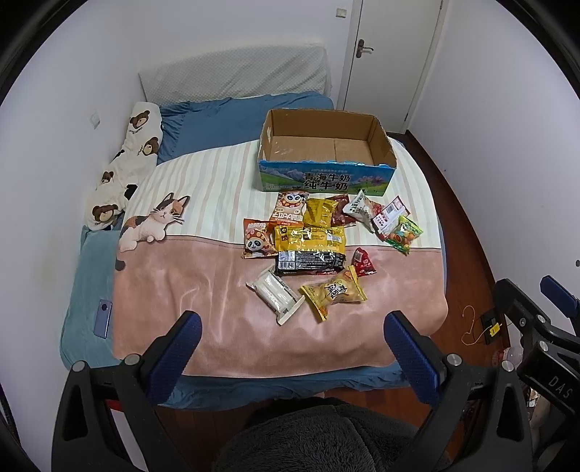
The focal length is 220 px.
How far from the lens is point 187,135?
896 mm

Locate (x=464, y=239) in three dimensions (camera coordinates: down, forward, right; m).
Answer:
(-0.035, 1.156, 1.132)

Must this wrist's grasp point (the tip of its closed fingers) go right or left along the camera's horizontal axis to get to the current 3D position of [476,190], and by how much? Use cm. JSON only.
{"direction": "right", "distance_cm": 133.2}

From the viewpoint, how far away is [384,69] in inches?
42.92

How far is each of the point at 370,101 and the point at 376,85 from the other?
142 millimetres

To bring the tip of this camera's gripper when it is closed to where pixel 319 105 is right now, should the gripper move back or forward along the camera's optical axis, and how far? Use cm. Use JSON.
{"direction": "forward", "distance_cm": 99.7}

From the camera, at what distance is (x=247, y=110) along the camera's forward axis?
104.5cm

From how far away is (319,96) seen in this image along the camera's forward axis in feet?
3.89

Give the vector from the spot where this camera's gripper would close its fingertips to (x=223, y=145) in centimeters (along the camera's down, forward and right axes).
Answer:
(-46.6, 74.9, -30.2)

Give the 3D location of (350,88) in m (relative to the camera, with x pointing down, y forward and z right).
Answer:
(-1.080, 1.238, 0.399)

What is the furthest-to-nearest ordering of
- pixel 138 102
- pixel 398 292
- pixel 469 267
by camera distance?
1. pixel 469 267
2. pixel 138 102
3. pixel 398 292

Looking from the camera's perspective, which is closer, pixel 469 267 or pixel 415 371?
pixel 415 371

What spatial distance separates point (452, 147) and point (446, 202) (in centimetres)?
48.8

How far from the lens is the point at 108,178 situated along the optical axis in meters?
0.61

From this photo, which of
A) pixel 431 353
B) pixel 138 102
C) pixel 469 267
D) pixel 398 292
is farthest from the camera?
pixel 469 267

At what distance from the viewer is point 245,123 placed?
38.57 inches

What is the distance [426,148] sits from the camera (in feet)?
5.24

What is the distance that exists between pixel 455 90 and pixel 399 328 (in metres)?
1.91

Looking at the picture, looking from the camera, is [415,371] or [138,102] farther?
[138,102]

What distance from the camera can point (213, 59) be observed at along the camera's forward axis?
2.891 feet

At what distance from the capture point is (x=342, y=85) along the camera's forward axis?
1.20 meters

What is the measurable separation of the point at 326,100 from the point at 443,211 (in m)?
1.05

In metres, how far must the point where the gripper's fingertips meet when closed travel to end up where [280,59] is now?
1.41

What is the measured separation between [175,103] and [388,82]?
1.42m

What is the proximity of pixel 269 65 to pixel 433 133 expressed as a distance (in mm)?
1400

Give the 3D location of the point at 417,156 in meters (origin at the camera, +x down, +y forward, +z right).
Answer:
(-0.719, 1.523, 1.013)

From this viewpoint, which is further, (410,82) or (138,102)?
(410,82)
